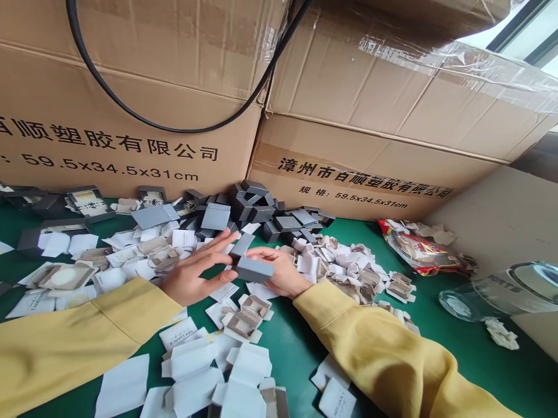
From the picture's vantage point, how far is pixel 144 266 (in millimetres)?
271

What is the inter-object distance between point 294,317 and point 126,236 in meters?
0.33

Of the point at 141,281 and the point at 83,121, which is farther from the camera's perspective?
the point at 83,121

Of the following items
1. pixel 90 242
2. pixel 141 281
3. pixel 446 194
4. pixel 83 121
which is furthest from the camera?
pixel 446 194

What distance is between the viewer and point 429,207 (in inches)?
22.62

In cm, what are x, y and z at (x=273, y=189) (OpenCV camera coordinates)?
(-1.7, -6.7, 47.3)

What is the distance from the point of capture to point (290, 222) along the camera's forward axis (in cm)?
41.9

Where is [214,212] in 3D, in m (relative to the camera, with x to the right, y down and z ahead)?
(-0.122, 0.007, 0.345)

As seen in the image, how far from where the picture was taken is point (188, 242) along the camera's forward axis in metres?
0.33

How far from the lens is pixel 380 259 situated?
49.8 cm

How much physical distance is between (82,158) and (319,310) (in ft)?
1.70

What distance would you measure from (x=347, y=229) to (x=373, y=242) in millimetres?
81

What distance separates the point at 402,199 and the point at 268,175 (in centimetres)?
38.7

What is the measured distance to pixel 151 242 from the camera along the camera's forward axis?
12.03 inches

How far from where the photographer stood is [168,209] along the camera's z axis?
35.2cm

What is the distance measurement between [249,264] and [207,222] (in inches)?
5.72

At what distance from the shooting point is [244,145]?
361 mm

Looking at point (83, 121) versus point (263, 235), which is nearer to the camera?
point (83, 121)

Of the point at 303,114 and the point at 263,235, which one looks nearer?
the point at 303,114

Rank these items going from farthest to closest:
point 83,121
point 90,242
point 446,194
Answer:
point 446,194 → point 90,242 → point 83,121

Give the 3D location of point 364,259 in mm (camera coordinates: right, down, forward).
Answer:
(190, 151, 425)

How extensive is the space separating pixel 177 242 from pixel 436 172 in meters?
0.59

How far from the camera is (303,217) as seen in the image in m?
0.44
